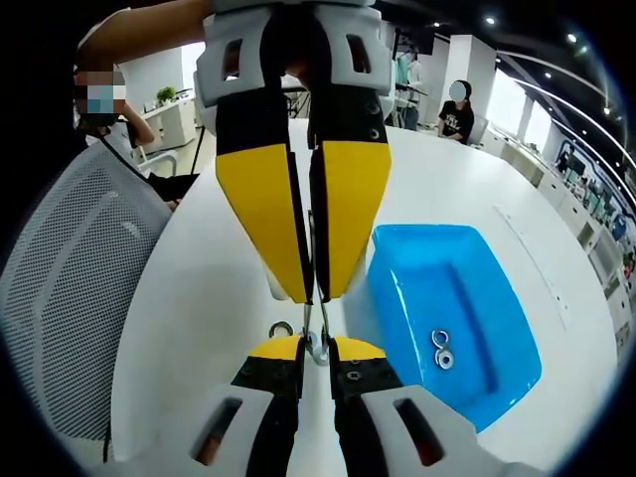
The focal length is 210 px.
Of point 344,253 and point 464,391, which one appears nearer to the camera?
point 344,253

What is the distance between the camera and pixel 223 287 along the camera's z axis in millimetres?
173

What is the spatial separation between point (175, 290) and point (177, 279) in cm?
1.3

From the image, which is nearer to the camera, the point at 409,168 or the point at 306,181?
the point at 306,181

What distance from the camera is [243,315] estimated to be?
0.515 feet

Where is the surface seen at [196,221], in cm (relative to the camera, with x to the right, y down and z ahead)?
(-15.6, -2.7, 23.2)

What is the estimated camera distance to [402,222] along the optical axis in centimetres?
25.3

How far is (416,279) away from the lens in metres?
0.189

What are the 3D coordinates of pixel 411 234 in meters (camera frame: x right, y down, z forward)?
(0.078, -0.007, 0.167)

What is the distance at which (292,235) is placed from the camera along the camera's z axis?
5.8 centimetres

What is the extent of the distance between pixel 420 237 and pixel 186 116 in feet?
11.444

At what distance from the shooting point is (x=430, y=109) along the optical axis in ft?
10.216

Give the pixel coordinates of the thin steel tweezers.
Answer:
[323, 310]

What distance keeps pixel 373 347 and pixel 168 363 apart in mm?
157

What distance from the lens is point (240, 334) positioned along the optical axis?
0.146m

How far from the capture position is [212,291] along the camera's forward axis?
0.169 metres

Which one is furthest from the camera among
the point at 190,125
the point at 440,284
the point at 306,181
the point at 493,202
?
the point at 190,125

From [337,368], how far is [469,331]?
0.155 metres
